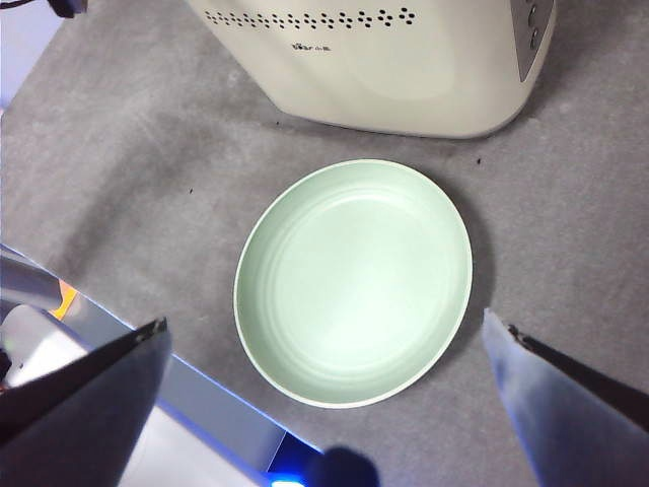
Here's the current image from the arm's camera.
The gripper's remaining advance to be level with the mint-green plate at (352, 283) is 0.22 metres.
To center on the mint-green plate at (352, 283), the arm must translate right.
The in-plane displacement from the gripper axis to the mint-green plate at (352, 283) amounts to 0.02 metres to the right and 0.10 metres down.
